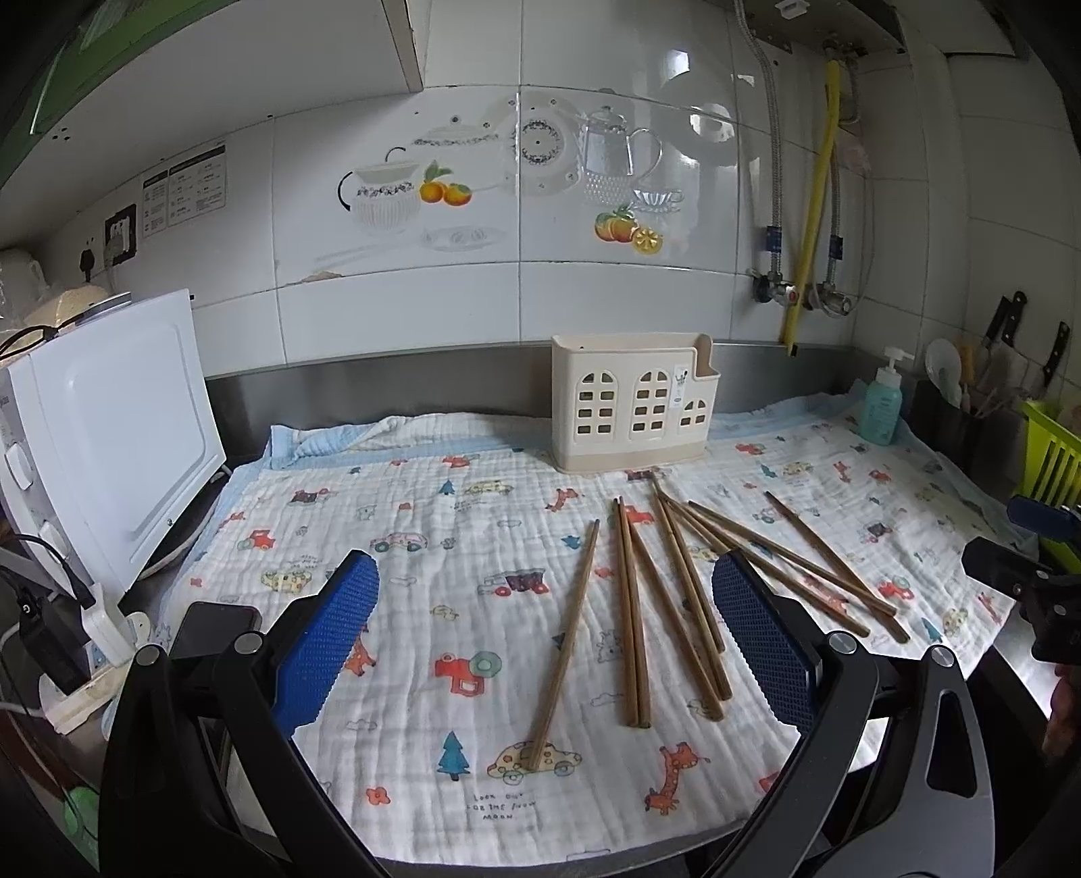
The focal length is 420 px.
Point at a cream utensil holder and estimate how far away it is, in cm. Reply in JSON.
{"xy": [635, 404], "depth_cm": 43.9}
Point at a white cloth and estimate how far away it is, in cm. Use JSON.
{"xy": [419, 708], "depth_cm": 20.7}
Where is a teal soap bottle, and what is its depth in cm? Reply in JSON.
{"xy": [880, 404], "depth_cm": 50.9}
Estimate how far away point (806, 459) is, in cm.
47.9
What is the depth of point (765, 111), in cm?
44.5
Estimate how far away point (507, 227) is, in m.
0.481
